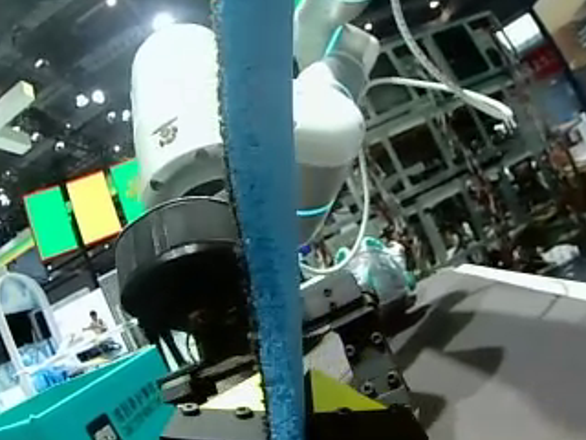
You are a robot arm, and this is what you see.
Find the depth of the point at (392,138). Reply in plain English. Measured from the camera, the point at (392,138) is 2345 millimeters away.
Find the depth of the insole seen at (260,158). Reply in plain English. Measured from the camera, the insole seen at (260,158) is 50 millimeters away.
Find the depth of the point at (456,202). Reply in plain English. Measured from the camera, the point at (456,202) is 2376 millimeters away.
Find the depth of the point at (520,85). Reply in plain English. Measured from the camera, the point at (520,85) is 2207 millimeters away.
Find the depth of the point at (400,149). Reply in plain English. Measured from the camera, the point at (400,149) is 2373 millimeters away.
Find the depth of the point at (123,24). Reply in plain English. Measured from the camera, the point at (123,24) is 4750 millimeters away.
